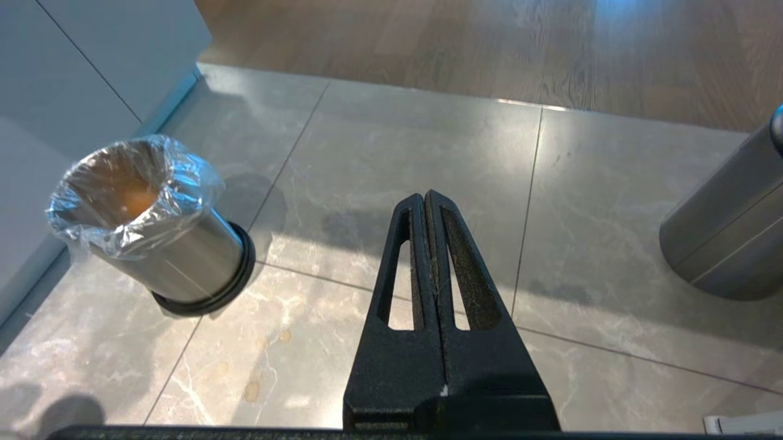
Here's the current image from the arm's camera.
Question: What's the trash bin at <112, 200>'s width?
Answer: 227 mm

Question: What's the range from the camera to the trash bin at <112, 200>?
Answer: 686 mm

